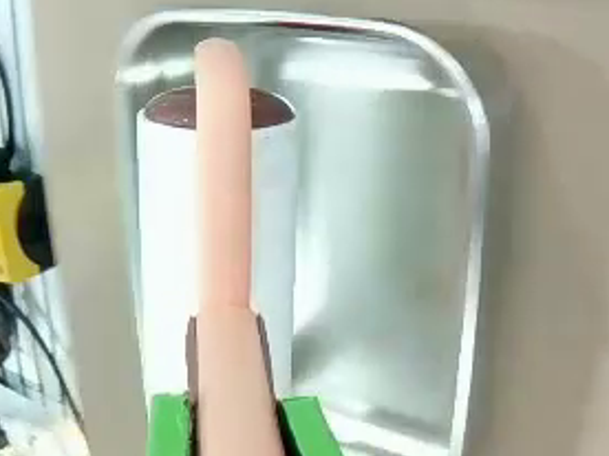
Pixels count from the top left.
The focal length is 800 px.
**please estimate depth for the pan at pixel (x=393, y=254)
Report lengths in inches. Round it.**
12 in

**Say the depth of the spot at (x=140, y=402). Report lengths in inches. Round it.**
16 in

**Depth to the spot at (x=532, y=316), please. Report lengths in inches. Round it.**
11 in

**Find which of the spot at (x=217, y=388) and the spot at (x=457, y=437) lies farther from the camera.**
The spot at (x=457, y=437)

**Work out how far the spot at (x=510, y=415) is from the camera's viewpoint. Report lengths in inches. Round it.**
11 in

**farther from camera: the spot at (x=557, y=192) than the spot at (x=316, y=254)? Reply YES or NO.**
NO

